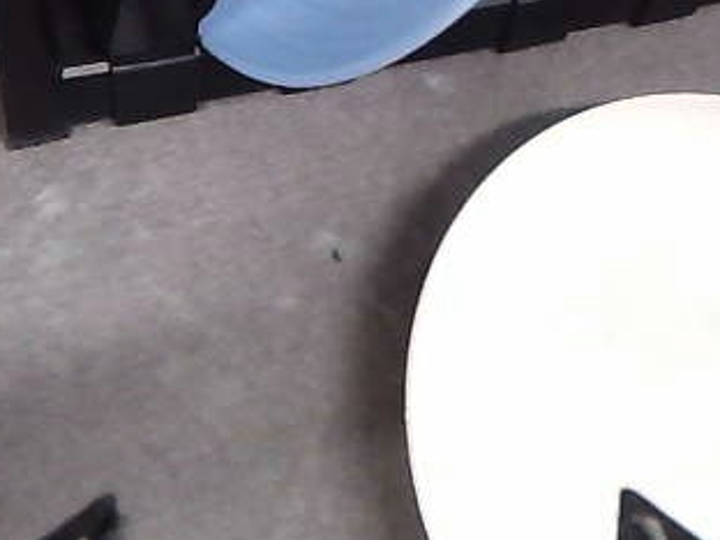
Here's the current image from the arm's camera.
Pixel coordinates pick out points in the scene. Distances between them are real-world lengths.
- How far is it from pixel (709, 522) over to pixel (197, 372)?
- ~0.152 meters
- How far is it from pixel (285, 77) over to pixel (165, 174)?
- ~0.058 meters
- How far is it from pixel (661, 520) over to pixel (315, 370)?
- ~0.179 meters
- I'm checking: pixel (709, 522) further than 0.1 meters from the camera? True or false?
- true
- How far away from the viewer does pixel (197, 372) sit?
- ~0.284 meters
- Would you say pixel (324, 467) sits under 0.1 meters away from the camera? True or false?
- false
